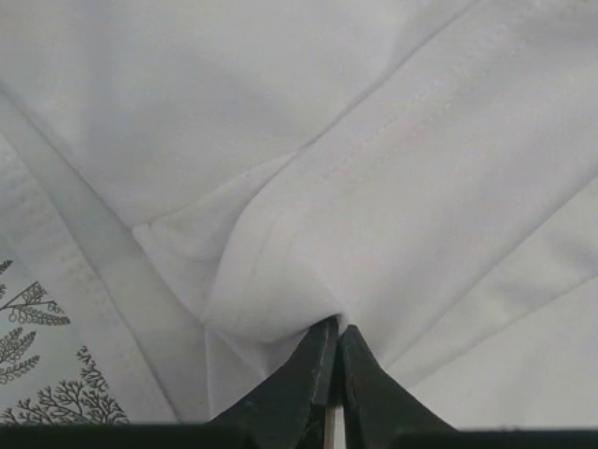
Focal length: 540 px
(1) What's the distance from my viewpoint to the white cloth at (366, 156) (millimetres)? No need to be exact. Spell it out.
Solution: One hundred fifty-two millimetres.
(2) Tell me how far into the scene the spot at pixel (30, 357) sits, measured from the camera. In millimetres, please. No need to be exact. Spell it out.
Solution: One hundred sixty millimetres.
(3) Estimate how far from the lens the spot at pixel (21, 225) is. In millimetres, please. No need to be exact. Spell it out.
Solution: One hundred fifty-two millimetres.
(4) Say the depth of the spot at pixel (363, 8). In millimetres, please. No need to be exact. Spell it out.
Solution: One hundred forty-seven millimetres.
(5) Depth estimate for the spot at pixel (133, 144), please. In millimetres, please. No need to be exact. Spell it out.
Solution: One hundred forty-eight millimetres.
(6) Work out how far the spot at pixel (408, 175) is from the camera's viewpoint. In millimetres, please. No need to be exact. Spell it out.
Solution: One hundred fifty-three millimetres.
